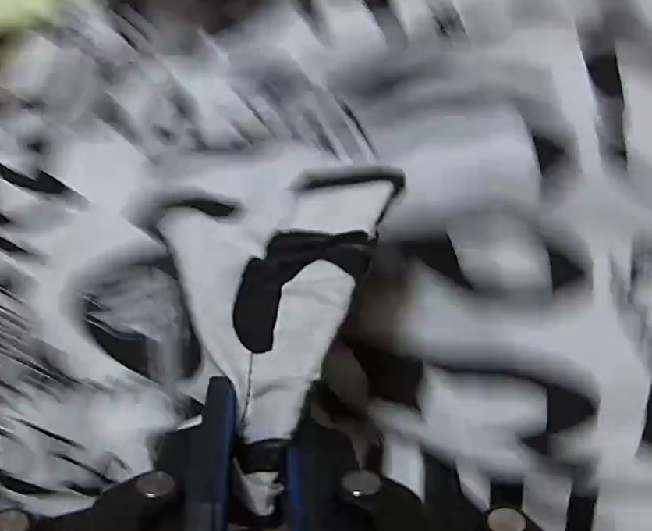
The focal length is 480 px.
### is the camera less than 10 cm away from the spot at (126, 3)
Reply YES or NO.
NO

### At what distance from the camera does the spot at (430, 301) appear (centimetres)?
15.9 cm.

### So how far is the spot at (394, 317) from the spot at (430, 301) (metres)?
Roughly 0.013 m in a straight line.

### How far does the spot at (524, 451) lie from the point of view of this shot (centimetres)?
The depth is 12.9 cm.

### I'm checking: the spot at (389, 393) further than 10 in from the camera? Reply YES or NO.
NO

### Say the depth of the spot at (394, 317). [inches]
6.3 in, roughly.

